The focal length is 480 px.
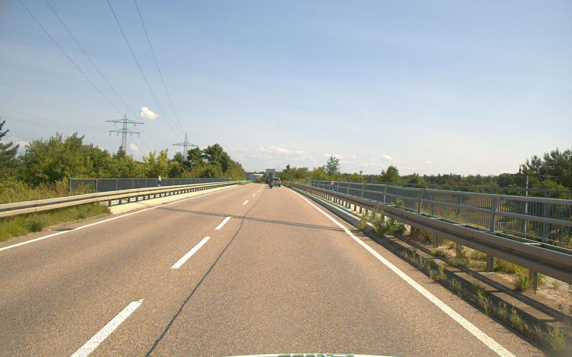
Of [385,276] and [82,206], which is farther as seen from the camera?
[82,206]

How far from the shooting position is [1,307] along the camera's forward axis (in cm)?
578

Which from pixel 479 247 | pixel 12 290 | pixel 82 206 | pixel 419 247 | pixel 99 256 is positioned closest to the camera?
pixel 12 290

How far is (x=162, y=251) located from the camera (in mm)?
10136

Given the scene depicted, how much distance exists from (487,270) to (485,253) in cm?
75

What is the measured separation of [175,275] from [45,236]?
21.0 ft

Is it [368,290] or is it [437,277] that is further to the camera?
[437,277]

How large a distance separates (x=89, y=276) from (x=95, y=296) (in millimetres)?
1370

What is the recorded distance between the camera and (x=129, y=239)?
1204 cm

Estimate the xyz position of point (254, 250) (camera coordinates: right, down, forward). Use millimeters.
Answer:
(-791, 1551, 10411)

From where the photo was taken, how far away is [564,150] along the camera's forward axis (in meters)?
68.1

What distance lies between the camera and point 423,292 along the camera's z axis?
6690 mm

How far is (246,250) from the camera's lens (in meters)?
10.3

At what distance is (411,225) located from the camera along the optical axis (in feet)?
37.1

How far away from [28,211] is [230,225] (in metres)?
5.69

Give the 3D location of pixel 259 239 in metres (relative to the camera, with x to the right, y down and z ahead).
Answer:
(-0.78, 1.54, 12.11)

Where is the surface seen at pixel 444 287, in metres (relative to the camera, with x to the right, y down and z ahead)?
(2.26, 1.57, 7.07)

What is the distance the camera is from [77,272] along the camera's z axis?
7833 millimetres

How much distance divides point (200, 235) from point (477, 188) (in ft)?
27.7

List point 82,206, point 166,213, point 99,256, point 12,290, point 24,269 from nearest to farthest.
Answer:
1. point 12,290
2. point 24,269
3. point 99,256
4. point 82,206
5. point 166,213

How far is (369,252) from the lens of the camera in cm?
1038

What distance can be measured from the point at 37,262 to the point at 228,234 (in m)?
5.26

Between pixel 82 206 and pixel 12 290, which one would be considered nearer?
pixel 12 290
